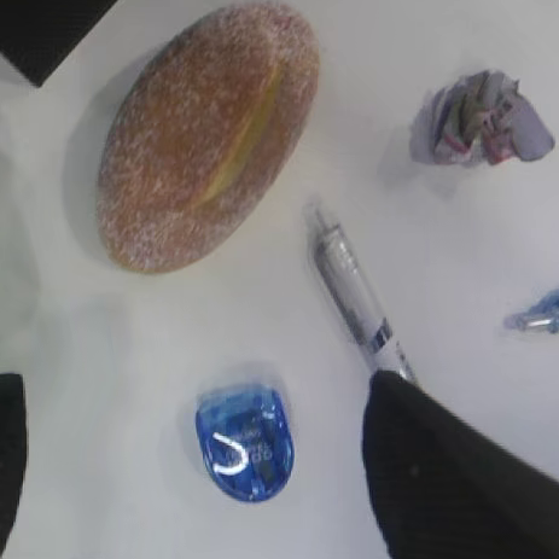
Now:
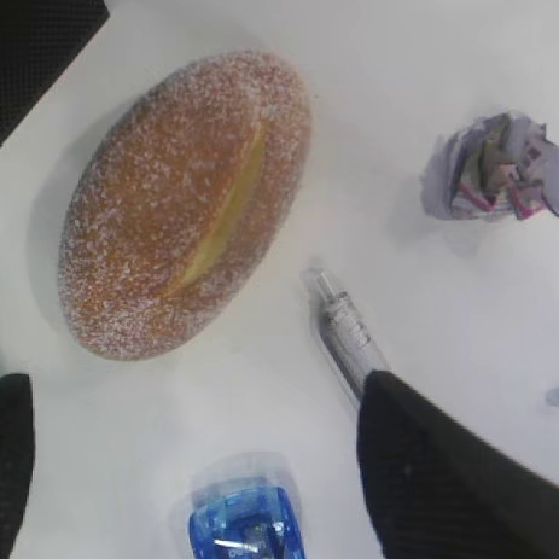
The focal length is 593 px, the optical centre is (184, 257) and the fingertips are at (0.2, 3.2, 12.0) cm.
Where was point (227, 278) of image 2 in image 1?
[242, 195]
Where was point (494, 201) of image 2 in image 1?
[470, 144]
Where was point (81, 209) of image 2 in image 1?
[122, 131]
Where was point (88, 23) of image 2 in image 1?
out of view
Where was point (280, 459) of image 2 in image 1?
[276, 367]
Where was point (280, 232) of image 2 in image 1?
[288, 161]
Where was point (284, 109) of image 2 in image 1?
[297, 52]
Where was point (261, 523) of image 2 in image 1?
[256, 416]
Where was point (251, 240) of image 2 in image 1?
[265, 162]
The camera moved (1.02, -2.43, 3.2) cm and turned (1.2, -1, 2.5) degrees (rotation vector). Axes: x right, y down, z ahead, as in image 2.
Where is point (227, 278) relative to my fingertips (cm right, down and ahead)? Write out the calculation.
Match in image 1: (242, 195)
Lens distortion: small
With the camera's turn undone = (242, 195) rotated by (-1.2, 1, -2.5) degrees = (250, 205)
Disparity in y = 205 − 278 = -73 px
Pixels from centre = 205 − 257 = -52 px
Depth = (focal length × move down − pixels from centre × move ahead) / disparity = (593 × (-2.43) − (-52) × 3.2) / (-73) = (-1440.99 − (-166.4)) / (-73) = -1274.59 / (-73) = 17.5 cm
Right of the camera = (x − centre x) × depth / focal length = (227 − 184) × 17.5 / 593 = 1.3 cm
Down from the camera = (y − centre y) × depth / focal length = (278 − 257) × 17.5 / 593 = 0.6 cm
From the fingertips = (right, down, depth) − fingertips = (1.3, 0.6, 17.5) − (0.2, 3.2, 12.0) = (1.1, -2.6, 5.5) cm
Between the fingers? no
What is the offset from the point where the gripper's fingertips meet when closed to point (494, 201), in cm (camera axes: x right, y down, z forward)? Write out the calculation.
Match in image 1: (470, 144)
Lens distortion: small
With the camera's turn undone = (470, 144) rotated by (-1.2, 1, -2.5) degrees = (477, 143)
Disparity in y = 143 − 201 = -58 px
Pixels from centre = 143 − 257 = -114 px
Depth = (focal length × move down − pixels from centre × move ahead) / disparity = (593 × (-2.43) − (-114) × 3.2) / (-58) = (-1440.99 − (-364.8)) / (-58) = -1076.19 / (-58) = 18.6 cm
Right of the camera = (x − centre x) × depth / focal length = (494 − 184) × 18.6 / 593 = 9.7 cm
Down from the camera = (y − centre y) × depth / focal length = (201 − 257) × 18.6 / 593 = -1.8 cm
From the fingertips = (right, down, depth) − fingertips = (9.7, -1.8, 18.6) − (0.2, 3.2, 12.0) = (9.5, -5.0, 6.6) cm
Between the fingers? no
